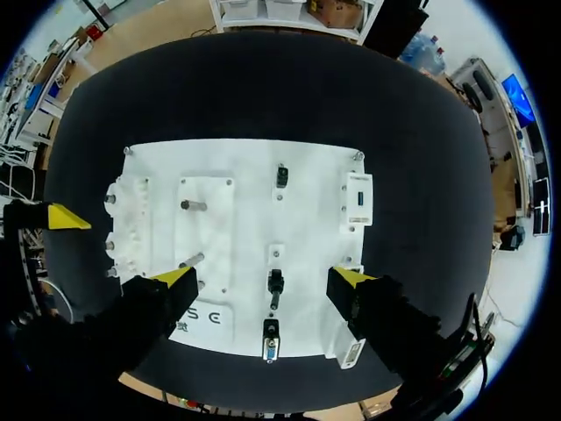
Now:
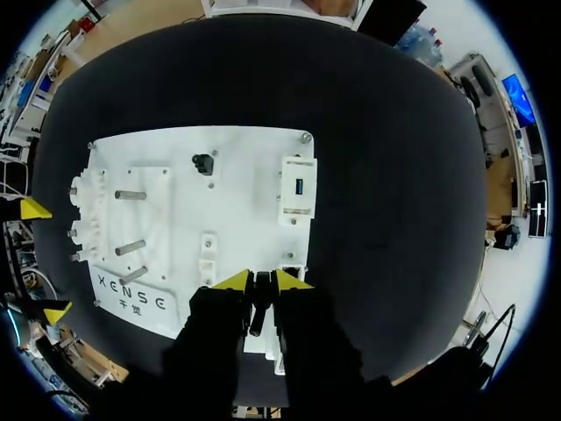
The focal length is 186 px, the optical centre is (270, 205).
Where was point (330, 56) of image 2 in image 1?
[365, 79]
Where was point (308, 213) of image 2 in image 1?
[366, 221]
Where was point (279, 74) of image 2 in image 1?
[327, 95]
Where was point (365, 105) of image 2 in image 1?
[397, 126]
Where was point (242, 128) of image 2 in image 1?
[304, 144]
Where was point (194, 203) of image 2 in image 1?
[261, 215]
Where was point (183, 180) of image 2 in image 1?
[249, 191]
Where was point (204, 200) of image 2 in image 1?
[272, 211]
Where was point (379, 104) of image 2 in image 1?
[407, 124]
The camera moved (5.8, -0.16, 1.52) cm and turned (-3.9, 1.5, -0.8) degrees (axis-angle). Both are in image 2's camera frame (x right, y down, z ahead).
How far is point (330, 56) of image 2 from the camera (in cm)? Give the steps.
Same point in image 1: (365, 79)
Lens distortion: too large to triangulate
Depth ≈ 17.2 cm
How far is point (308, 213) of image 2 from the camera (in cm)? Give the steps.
Same point in image 1: (366, 221)
Lens distortion: too large to triangulate
Depth ≈ 14.7 cm
